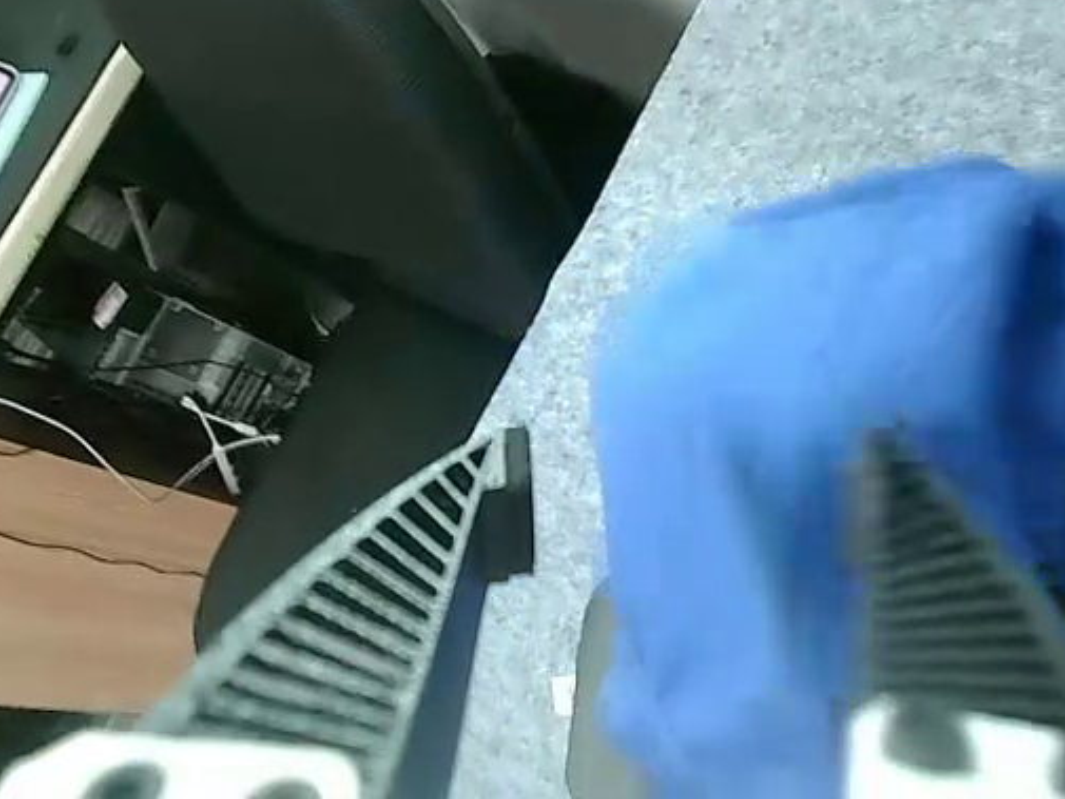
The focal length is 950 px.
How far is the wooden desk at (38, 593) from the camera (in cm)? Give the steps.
True span ~ 28.1 cm
Opposite edges: (7, 704), (75, 465)
Apparent span = sqrt((75 - 7)**2 + (704 - 465)**2) = 248 px
Distance = focal length * true span / apparent span = 950 * 28.1 / 248 = 107.6 cm
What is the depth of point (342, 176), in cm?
71.1
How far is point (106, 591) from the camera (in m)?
1.086
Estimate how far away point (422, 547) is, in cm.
10.5
